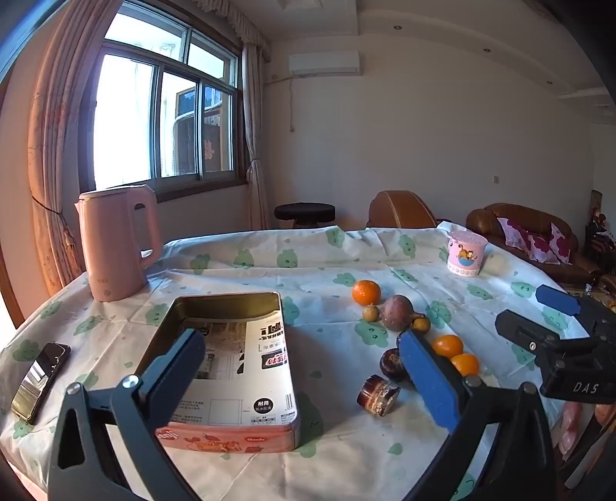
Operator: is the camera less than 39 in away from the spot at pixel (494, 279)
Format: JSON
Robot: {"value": true}
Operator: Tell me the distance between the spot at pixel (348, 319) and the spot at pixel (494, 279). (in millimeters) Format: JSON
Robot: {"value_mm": 374}
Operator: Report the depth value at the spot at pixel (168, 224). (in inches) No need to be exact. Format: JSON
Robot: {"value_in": 53}
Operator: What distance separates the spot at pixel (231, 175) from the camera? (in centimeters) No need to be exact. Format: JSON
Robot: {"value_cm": 216}
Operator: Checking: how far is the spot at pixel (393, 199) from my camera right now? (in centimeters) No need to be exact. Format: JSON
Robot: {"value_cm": 146}
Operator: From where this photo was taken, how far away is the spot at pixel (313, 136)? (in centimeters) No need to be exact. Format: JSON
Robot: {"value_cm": 233}
